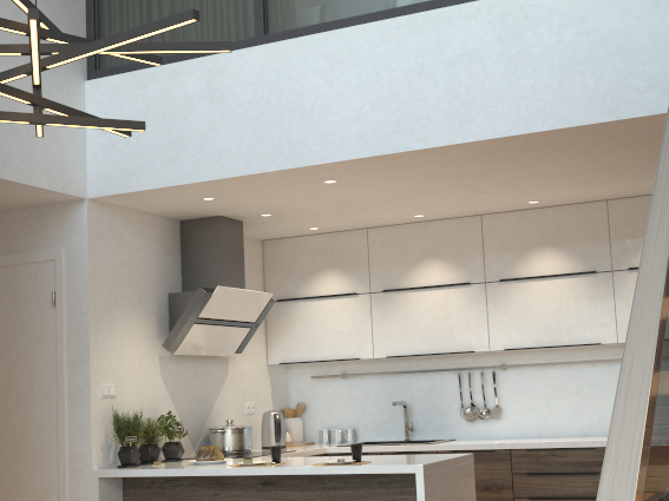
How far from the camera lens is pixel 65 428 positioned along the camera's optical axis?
595cm

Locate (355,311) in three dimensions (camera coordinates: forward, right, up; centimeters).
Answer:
(755, 15, -44)

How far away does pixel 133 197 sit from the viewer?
610cm

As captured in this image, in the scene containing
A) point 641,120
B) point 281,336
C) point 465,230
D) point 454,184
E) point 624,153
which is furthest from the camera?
point 281,336

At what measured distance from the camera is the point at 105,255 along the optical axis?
6175 millimetres

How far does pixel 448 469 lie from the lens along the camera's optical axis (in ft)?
17.6

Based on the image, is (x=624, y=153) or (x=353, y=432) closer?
(x=624, y=153)

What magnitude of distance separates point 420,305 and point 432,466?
2300 millimetres

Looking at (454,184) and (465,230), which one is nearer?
(454,184)

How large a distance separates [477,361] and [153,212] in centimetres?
254

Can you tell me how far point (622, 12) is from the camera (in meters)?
4.86

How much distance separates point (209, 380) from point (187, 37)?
7.74 ft

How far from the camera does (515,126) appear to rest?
5.02 meters

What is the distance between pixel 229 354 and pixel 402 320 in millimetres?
1243

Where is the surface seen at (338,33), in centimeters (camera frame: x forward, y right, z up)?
(549, 2, 113)

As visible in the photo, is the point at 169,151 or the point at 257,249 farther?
the point at 257,249

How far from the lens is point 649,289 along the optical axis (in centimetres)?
90

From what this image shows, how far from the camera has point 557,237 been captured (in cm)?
698

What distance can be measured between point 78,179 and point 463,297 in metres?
2.74

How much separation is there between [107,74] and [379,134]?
70.7 inches

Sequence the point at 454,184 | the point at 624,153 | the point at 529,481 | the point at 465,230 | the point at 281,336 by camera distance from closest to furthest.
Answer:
the point at 624,153 < the point at 454,184 < the point at 529,481 < the point at 465,230 < the point at 281,336

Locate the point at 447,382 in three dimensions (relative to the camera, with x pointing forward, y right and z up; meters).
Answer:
(7.53, 0.82, -0.96)

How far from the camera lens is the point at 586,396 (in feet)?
23.3
